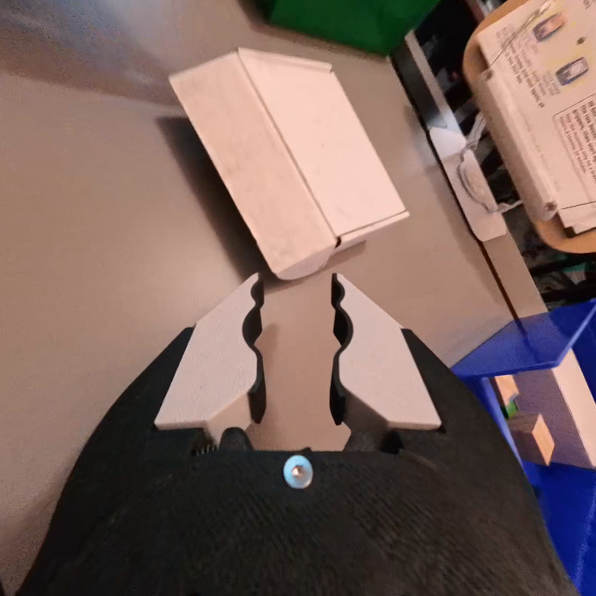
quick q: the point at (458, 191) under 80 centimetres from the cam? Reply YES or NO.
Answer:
YES
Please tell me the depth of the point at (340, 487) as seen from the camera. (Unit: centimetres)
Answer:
4.8 centimetres
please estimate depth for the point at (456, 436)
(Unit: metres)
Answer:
0.060 metres
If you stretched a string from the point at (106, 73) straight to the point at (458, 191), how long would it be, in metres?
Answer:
0.489 metres
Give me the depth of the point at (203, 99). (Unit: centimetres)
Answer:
16.9 centimetres
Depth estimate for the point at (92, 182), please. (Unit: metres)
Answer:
0.155 metres
